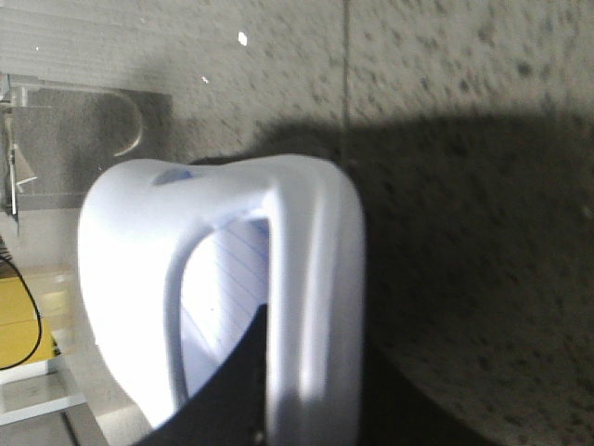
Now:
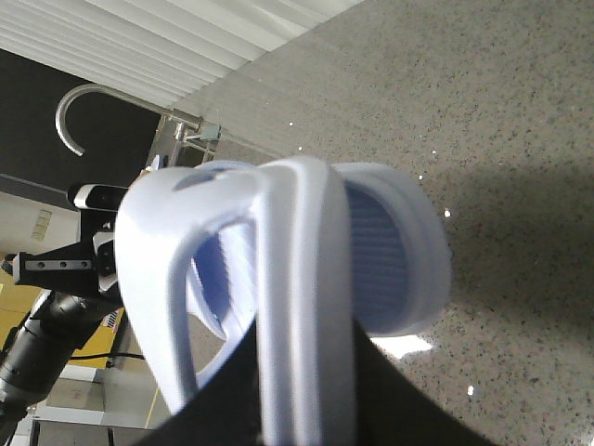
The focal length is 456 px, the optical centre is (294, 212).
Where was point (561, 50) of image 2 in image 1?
out of view
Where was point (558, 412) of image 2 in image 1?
hidden
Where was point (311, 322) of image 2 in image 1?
moved
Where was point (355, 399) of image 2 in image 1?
on the gripper
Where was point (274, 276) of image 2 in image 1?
moved
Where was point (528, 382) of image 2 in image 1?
hidden
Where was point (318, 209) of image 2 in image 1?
moved
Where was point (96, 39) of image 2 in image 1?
out of view
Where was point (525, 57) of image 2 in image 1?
out of view
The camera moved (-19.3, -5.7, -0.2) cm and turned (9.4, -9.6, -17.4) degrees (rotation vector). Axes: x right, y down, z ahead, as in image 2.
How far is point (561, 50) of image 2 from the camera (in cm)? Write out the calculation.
Same point in image 1: out of view, so can't triangulate
Estimated depth ≈ 35.9 cm
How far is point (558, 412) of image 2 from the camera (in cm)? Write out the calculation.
Same point in image 1: hidden, so can't triangulate
Estimated depth ≈ 27.9 cm
